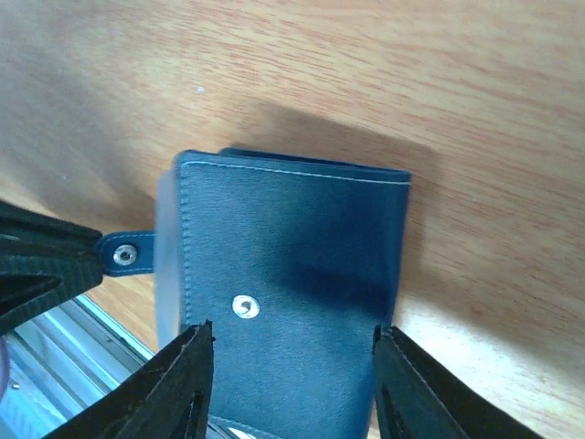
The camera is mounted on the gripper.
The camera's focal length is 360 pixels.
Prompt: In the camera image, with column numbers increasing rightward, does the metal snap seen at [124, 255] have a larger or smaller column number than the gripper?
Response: smaller

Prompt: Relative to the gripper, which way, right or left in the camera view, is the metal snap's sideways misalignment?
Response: left

